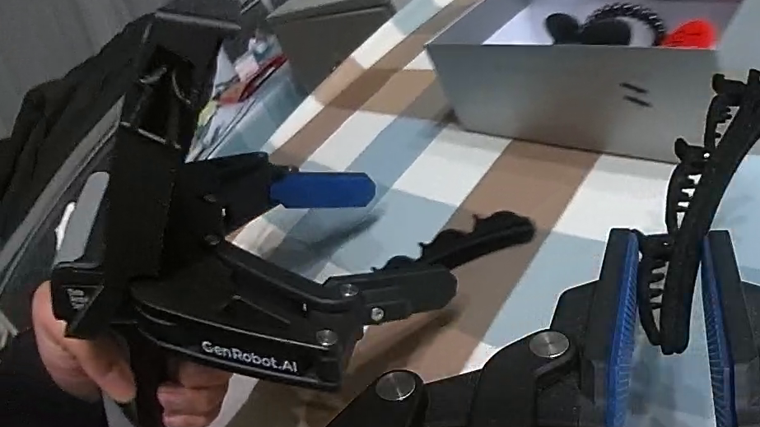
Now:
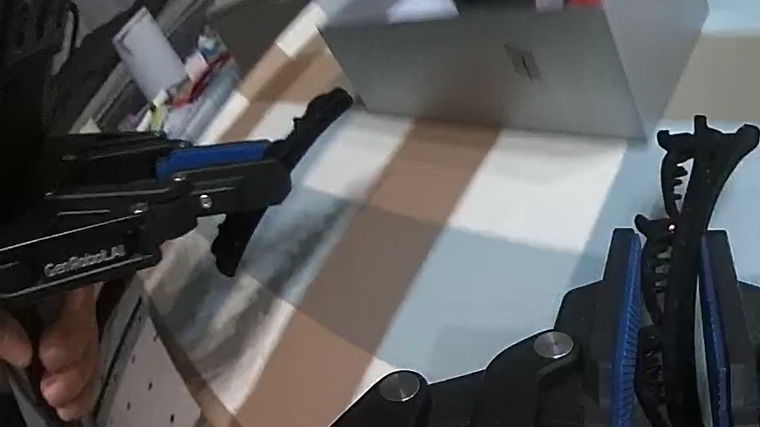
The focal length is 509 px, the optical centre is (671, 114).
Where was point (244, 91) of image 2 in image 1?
[319, 97]
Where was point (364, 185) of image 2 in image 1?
[459, 193]
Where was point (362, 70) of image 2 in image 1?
[463, 91]
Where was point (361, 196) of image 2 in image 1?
[455, 202]
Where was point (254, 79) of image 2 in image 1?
[328, 87]
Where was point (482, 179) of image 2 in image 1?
[581, 195]
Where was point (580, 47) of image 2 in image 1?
[687, 86]
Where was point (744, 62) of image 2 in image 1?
out of view
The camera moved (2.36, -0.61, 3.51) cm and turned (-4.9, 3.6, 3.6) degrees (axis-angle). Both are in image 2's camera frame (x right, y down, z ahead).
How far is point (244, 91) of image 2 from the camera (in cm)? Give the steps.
In image 1: (319, 97)
Lens distortion: too large to triangulate
Depth by eye ≈ 33.7 cm
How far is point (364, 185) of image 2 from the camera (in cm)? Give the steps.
In image 1: (459, 193)
Lens distortion: too large to triangulate
Depth by eye ≈ 21.7 cm
